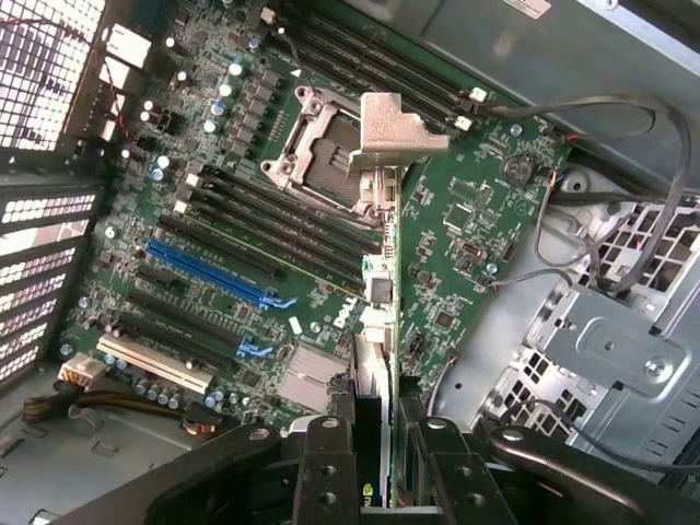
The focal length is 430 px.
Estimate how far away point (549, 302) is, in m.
0.354
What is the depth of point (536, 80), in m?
0.260
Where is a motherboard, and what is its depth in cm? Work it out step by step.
Position in the image: (234, 278)
Opposite edges: (112, 181), (516, 251)
Apparent size = √((516 − 112)² + (251 − 181)²) = 410 px
True size ≈ 29.8 cm
Distance = focal length × true size ÷ apparent size = 430 × 29.8 ÷ 410 = 31.3 cm
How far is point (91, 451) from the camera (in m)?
0.278
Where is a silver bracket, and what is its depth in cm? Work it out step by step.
Position in the image: (596, 338)
Opposite edges: (593, 381), (632, 309)
Apparent size = √((632 − 593)² + (381 − 309)²) = 82 px
True size ≈ 4.9 cm
Distance = focal length × true size ÷ apparent size = 430 × 4.9 ÷ 82 = 25.7 cm
